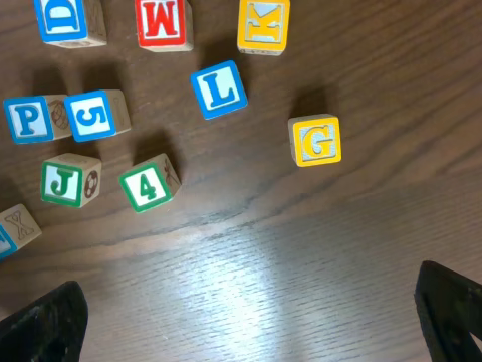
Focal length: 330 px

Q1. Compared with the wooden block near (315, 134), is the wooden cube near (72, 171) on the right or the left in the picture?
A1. Left.

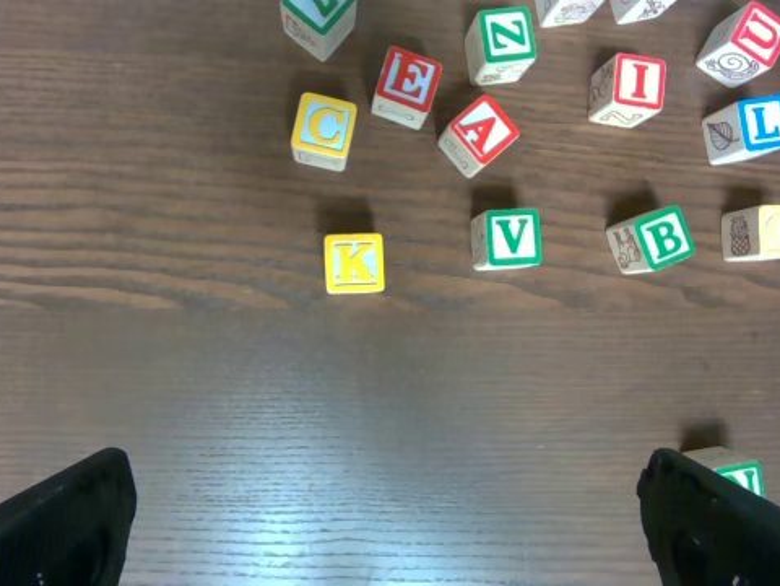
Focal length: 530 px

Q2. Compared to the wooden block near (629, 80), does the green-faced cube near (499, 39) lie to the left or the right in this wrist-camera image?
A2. Left.

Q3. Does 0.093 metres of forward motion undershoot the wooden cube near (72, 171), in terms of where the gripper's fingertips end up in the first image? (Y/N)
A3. Y.

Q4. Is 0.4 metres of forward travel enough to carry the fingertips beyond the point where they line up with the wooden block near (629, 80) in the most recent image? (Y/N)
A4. Y.

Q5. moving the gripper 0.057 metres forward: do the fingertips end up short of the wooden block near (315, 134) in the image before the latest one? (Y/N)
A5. Y.

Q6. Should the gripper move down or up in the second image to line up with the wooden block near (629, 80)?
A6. Up.

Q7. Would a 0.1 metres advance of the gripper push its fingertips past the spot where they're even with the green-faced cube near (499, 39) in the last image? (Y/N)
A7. N.

